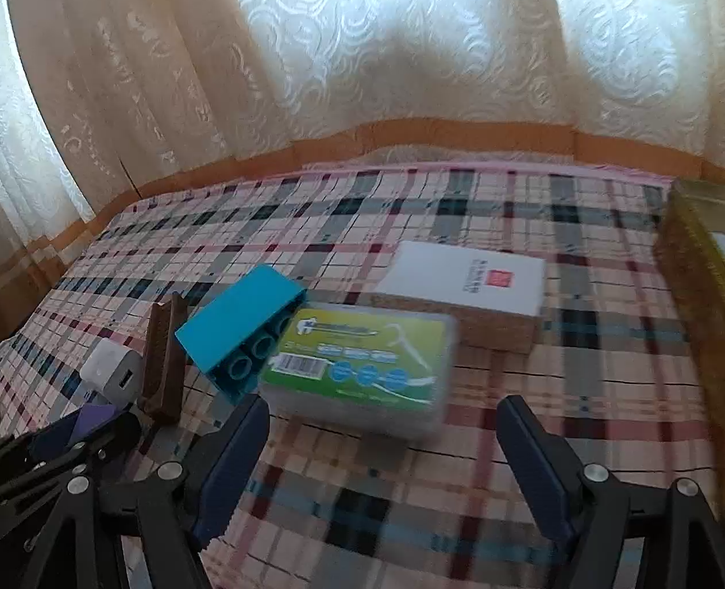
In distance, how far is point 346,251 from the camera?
0.778ft

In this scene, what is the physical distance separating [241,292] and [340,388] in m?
0.080

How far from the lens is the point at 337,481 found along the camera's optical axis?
127 millimetres

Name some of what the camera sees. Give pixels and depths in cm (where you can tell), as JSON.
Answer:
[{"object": "white-topped box", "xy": [466, 291], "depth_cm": 15.1}, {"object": "clear floss-pick box", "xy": [362, 369]}, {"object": "gold-sided tray", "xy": [721, 346]}]

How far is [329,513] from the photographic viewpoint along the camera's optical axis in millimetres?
117

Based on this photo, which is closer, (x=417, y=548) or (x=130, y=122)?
(x=417, y=548)

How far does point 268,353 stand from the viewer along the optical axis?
0.166m

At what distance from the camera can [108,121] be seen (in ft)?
1.196

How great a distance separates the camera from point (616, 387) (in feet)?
0.405

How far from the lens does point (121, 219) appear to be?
44.9 centimetres

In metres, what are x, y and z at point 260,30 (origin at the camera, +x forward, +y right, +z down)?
(0.243, -0.095, -0.237)

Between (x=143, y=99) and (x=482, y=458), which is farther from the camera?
(x=143, y=99)

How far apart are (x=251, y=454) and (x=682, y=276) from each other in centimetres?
21.5

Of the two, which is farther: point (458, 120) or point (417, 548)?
point (458, 120)

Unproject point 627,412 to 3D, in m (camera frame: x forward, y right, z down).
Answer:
(0.113, 0.112, 0.050)

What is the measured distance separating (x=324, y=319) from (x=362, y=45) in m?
0.273

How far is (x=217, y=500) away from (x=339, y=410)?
6.9cm

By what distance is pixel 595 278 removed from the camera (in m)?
0.171
